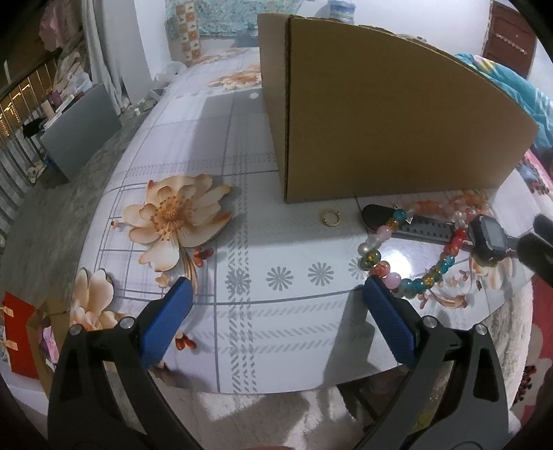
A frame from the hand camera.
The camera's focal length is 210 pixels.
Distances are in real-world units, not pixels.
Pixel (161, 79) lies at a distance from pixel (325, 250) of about 69.4 inches.
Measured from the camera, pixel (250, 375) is 3.4 inches away.
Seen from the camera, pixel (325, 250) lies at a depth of 5.0 inches.
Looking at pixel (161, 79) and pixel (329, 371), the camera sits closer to pixel (329, 371).
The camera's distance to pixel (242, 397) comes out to 3.2 inches.
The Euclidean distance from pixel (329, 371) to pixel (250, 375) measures 1.6 inches.
